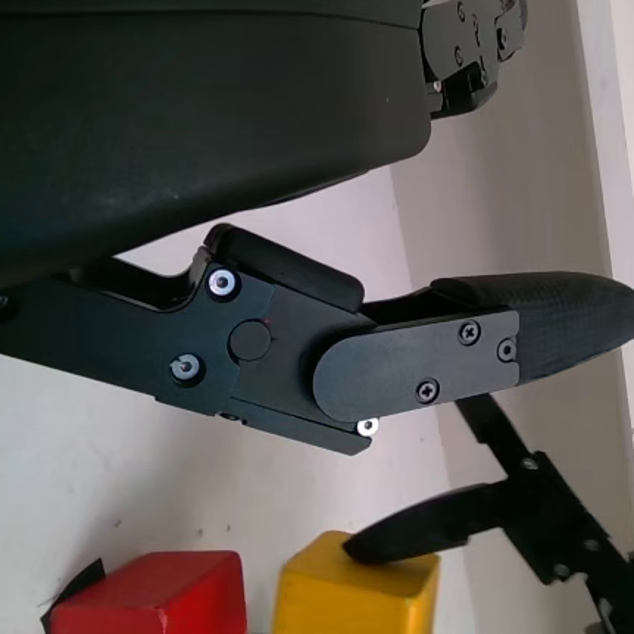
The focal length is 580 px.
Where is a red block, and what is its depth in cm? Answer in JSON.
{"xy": [153, 597], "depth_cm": 17.6}
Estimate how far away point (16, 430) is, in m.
0.179
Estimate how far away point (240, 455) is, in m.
0.280
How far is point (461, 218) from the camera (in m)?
0.489
